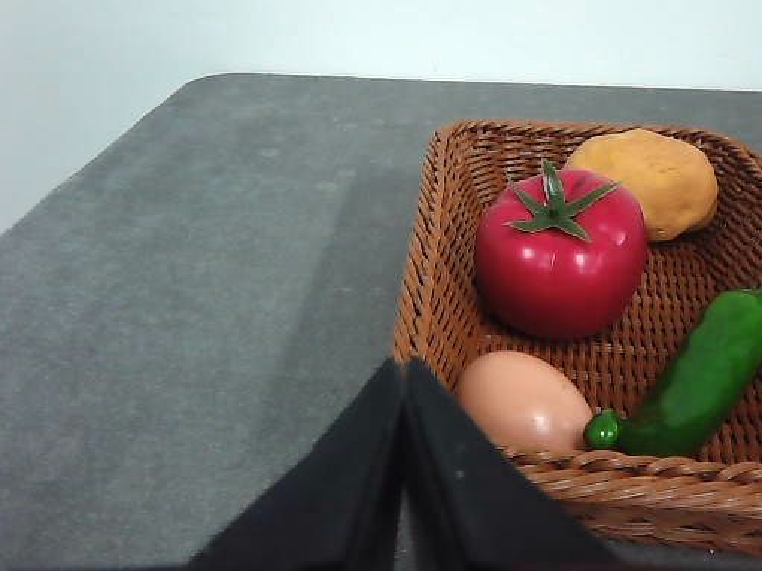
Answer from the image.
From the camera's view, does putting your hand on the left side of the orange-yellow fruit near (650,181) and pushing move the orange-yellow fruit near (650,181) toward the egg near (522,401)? no
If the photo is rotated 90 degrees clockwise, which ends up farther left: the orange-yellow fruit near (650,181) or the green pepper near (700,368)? the green pepper
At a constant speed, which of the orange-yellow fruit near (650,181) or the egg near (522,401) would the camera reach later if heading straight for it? the orange-yellow fruit
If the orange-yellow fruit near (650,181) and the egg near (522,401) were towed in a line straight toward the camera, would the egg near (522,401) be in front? yes
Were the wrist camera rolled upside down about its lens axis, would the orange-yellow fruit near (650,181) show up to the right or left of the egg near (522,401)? left
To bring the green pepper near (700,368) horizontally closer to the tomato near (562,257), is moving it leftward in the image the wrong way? no
